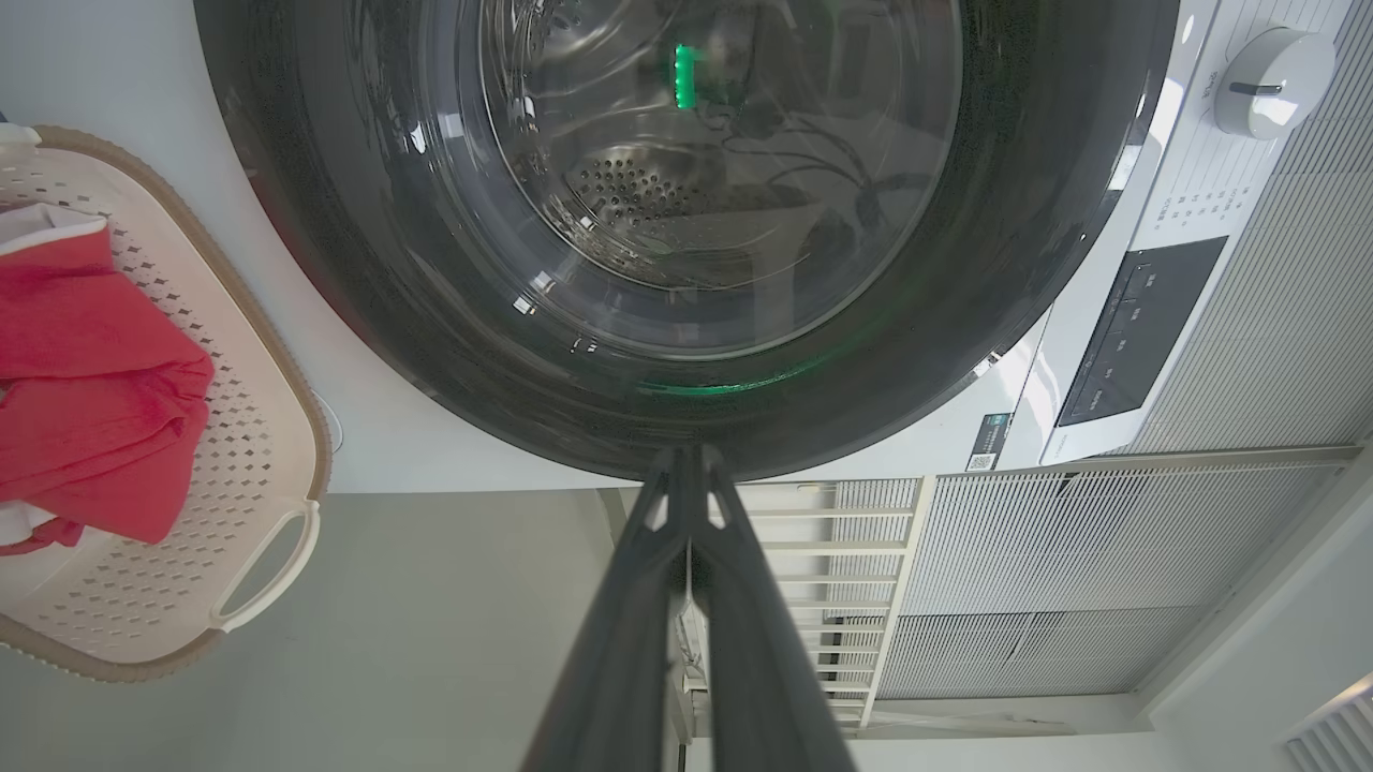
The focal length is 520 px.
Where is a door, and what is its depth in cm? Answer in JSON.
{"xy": [355, 269], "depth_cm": 32.7}
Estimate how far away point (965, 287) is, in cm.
32.7
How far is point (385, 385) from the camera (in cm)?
44.7
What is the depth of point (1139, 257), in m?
0.359
